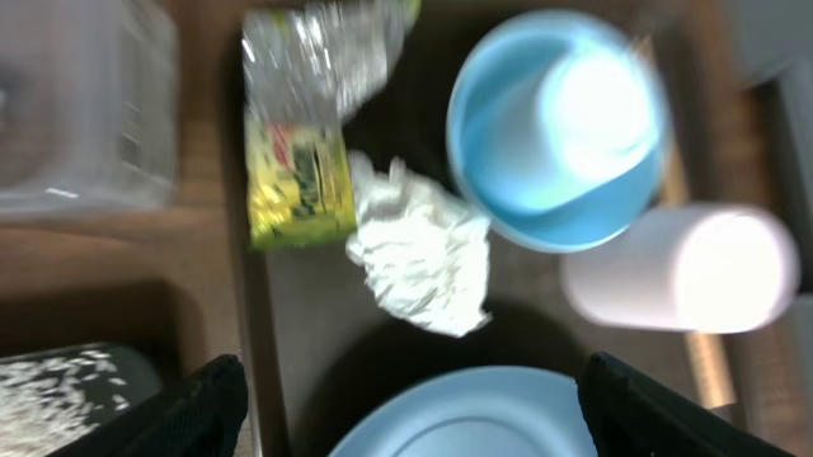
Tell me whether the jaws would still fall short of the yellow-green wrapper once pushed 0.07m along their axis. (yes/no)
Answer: Yes.
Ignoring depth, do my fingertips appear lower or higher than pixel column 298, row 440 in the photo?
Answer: Higher.
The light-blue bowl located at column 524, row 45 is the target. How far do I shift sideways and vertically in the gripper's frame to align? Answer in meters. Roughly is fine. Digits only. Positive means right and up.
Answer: (0.06, 0.06)
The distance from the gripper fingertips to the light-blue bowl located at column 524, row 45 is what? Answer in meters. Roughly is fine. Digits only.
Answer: 0.19
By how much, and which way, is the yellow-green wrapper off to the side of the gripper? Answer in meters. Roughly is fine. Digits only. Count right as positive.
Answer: -0.06
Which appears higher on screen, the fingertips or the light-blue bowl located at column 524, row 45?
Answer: The light-blue bowl located at column 524, row 45.
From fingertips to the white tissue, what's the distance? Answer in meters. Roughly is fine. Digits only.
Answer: 0.12
